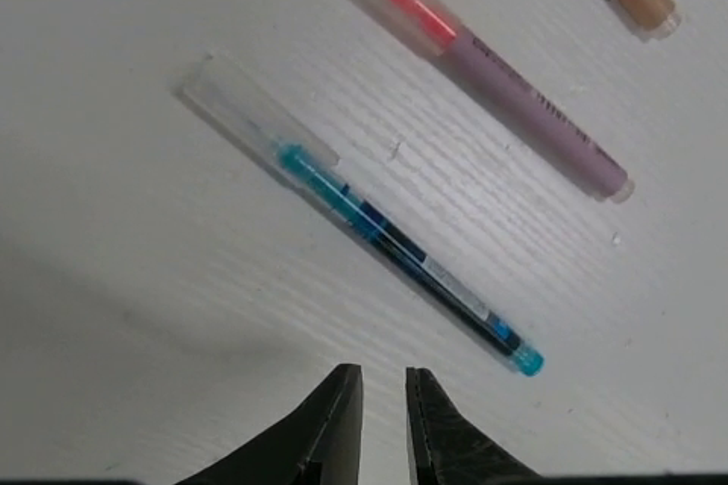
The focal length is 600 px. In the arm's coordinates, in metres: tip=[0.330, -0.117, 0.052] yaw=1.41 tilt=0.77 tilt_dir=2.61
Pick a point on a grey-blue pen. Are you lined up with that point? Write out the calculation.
Grey-blue pen: pixel (226, 96)
Where the gripper would land if lowered straight down: (342, 342)
Offset right in the image ≈ -0.032 m
Offset up in the image ≈ 0.072 m
Image right, in the arm's axes = (cos(yaw), sin(yaw)) = (cos(1.41), sin(1.41)) = (0.160, 0.987)
Image up, in the arm's axes = (-sin(yaw), cos(yaw)) = (-0.987, 0.160)
Move = offset right × image right + offset up × image up = -0.032 × (0.160, 0.987) + 0.072 × (-0.987, 0.160) = (-0.076, -0.020) m
Goal = tip + move = (0.330, -0.117) + (-0.076, -0.020) = (0.254, -0.137) m
Length of the move = √((-0.076)² + (-0.020)²) = 0.079 m
Lined up (within 0.02 m)? 0.079 ≥ 0.02, so no
